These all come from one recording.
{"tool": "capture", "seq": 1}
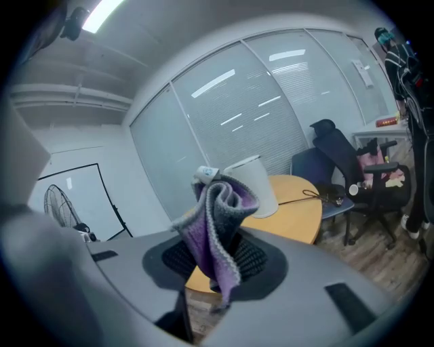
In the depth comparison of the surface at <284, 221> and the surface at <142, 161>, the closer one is the surface at <284, 221>.
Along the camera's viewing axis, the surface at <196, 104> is 1.06 metres out.
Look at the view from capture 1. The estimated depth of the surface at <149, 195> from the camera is 1.49 metres.
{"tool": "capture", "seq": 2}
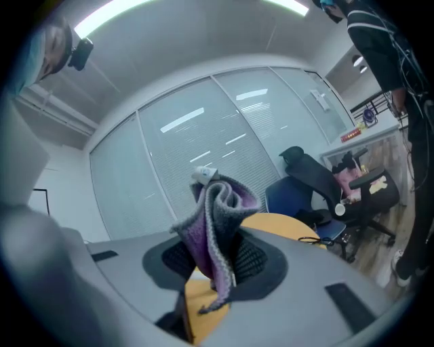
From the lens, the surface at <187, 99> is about 1.05 metres away.
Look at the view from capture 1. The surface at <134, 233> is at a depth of 1.15 metres.
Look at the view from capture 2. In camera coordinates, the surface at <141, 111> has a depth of 1.03 metres.
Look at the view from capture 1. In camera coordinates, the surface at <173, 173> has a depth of 1.36 metres.
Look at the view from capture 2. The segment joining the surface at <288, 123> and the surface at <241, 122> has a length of 0.62 metres.
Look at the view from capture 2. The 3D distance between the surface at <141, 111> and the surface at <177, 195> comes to 1.20 metres.
